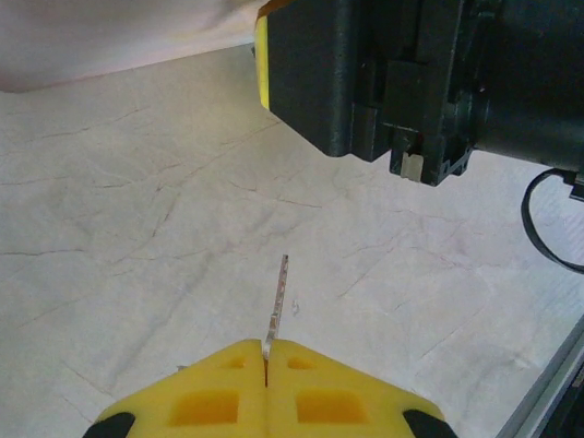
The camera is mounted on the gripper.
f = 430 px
(1) Find out if the spot at pixel column 357, row 90 is farther than 11 inches from the camera
Yes or no?
Solution: No
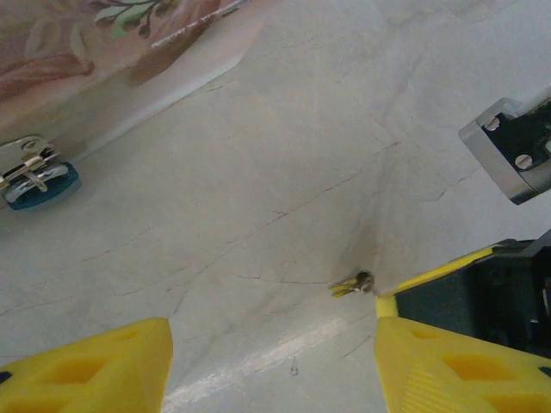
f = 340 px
(2) Find out if the spot at pixel column 270, row 212 is farther than 3 inches from the camera
Yes or no?
Solution: Yes
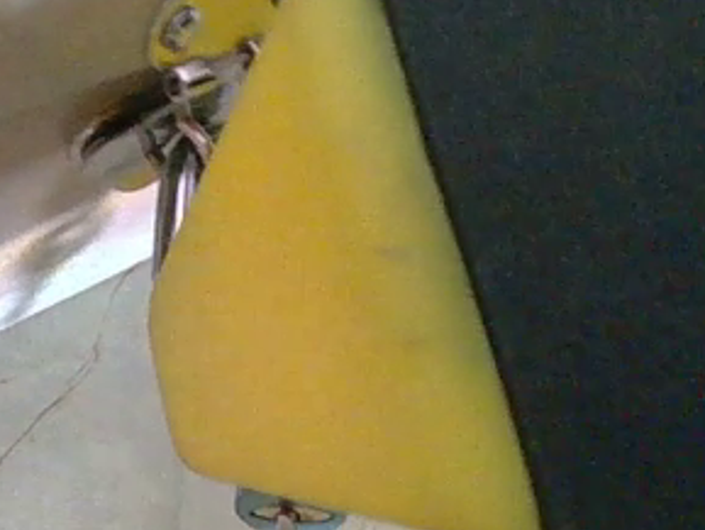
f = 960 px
(3) Find out if the spot at pixel column 640, row 357 is farther than 4 inches from the camera
Yes or no?
Solution: No
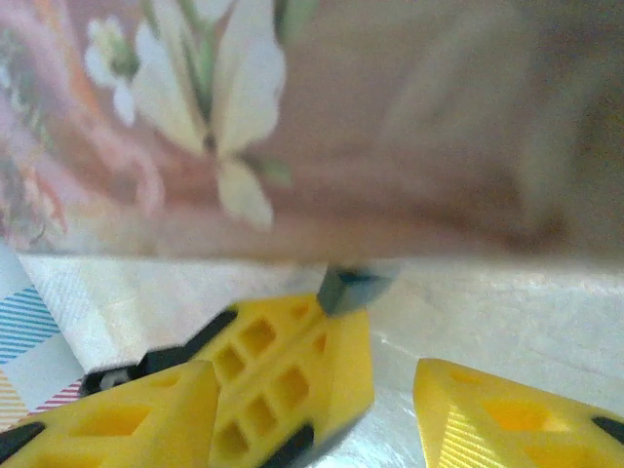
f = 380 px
(4) Find out if the spot at pixel column 94, row 432 is farther than 5.7 inches from the camera
Yes or no?
Solution: No
